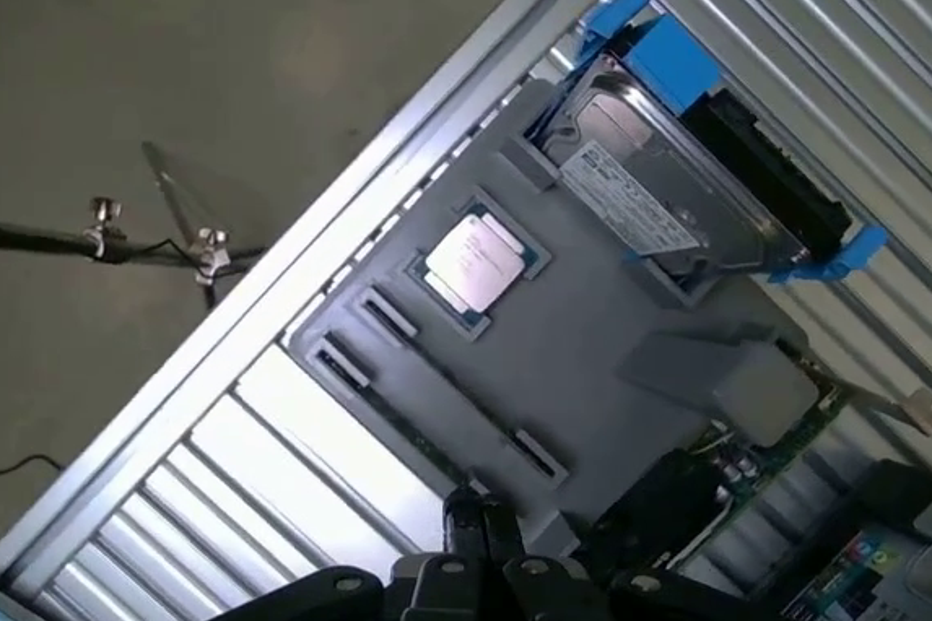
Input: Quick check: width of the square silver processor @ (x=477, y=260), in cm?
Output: Best guess: 4.8 centimeters.
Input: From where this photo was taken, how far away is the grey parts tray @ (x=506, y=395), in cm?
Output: About 35.4 centimeters from the camera.
